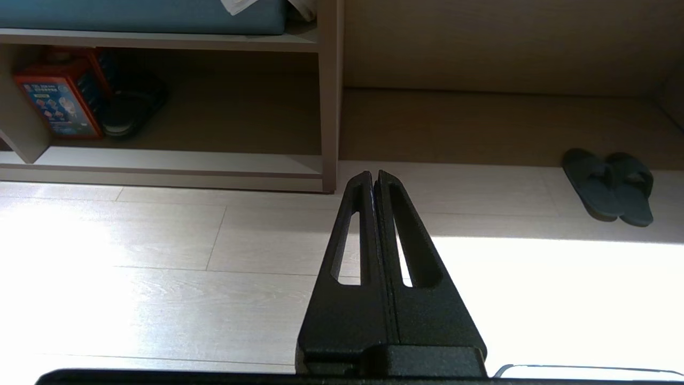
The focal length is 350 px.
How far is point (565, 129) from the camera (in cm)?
115.2
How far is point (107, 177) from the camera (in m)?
0.940
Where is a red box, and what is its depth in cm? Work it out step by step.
Location: (60, 87)
Endpoints: (39, 114), (98, 86)
Apparent span = sqrt((98 - 39)^2 + (114 - 86)^2) = 65 px
Physical span: about 16.4 cm
Distance from the camera = focal length * physical span / apparent span = 350 * 16.4 / 65 = 88.3 cm
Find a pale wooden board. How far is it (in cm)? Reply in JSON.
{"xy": [575, 47], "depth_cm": 113.8}
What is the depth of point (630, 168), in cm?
97.7
